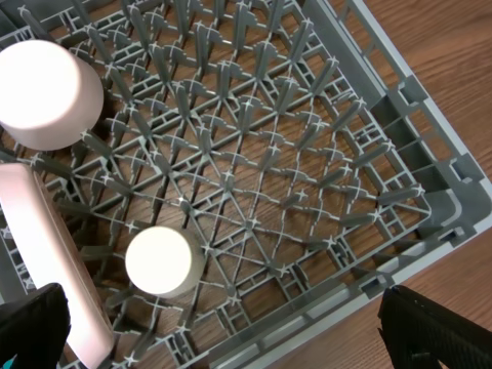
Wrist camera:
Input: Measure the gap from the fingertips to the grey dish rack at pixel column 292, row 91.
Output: 32.6 cm
